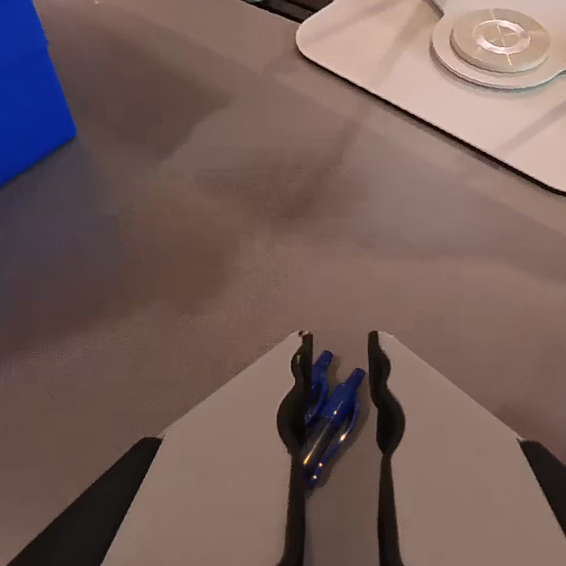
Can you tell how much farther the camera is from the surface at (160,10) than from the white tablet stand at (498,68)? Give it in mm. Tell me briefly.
Looks like 74 millimeters.
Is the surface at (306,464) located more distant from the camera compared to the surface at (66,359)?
nope
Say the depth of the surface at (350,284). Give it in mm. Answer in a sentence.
It's 265 millimeters away.
